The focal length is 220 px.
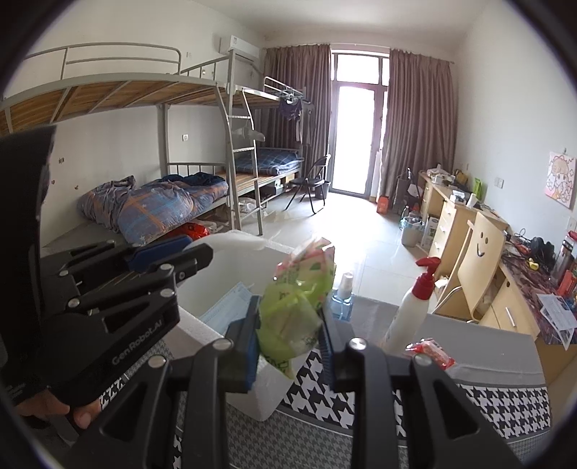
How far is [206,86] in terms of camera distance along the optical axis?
133.1 centimetres

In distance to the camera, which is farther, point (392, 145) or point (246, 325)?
point (392, 145)

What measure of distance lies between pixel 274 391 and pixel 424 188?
3.025m

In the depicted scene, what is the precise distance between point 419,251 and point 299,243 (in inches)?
52.45

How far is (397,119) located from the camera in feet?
8.859

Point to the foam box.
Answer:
[252, 393]

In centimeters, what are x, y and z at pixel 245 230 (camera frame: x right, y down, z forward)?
(-46.1, -16.0, 229.0)

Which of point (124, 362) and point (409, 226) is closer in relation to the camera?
point (124, 362)

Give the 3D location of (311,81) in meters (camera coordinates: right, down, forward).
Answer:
(0.362, -2.702, 2.888)

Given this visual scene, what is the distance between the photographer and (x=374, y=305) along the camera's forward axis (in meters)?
0.422

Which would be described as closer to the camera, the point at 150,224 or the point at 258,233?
the point at 150,224

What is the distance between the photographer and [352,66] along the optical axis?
2.665m

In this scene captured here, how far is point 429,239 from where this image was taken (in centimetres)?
207.4

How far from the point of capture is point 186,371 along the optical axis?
0.067 meters

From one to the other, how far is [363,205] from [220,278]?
332.3 cm

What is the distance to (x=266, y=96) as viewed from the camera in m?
2.041

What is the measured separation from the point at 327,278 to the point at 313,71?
155.43 inches

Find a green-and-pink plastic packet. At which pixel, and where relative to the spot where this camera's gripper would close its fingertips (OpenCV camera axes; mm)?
(294, 307), offset (1, -9, -31)

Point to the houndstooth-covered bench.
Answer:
(487, 408)

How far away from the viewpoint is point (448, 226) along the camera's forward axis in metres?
1.415
